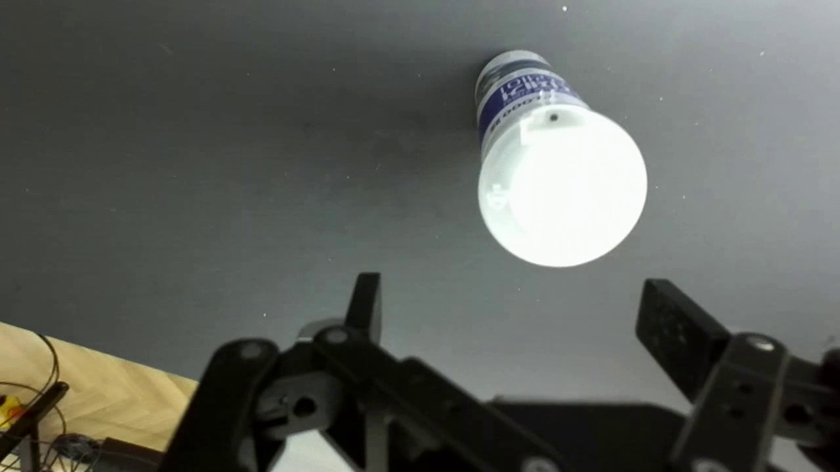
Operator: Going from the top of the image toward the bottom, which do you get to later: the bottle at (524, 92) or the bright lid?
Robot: the bright lid
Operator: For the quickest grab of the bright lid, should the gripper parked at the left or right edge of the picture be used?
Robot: right
